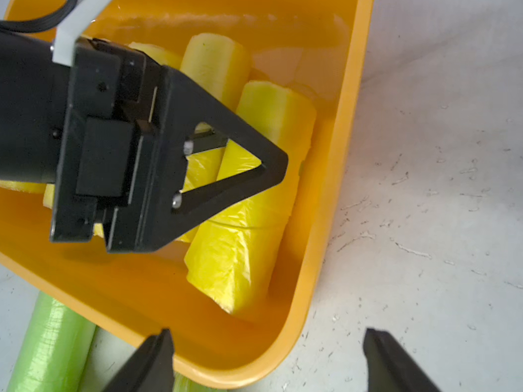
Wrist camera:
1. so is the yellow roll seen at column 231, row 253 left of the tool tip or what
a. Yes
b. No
a
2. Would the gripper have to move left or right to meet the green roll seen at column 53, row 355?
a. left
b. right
a
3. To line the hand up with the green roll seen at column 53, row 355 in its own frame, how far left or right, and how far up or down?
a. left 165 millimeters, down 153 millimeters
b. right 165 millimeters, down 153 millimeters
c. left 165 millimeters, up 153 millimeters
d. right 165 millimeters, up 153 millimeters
a
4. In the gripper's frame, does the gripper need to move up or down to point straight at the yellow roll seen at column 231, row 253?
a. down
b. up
a
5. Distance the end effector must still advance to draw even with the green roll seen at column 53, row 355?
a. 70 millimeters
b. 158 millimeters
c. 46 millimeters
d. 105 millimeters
d
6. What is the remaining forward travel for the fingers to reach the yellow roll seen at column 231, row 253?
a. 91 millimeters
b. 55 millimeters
a
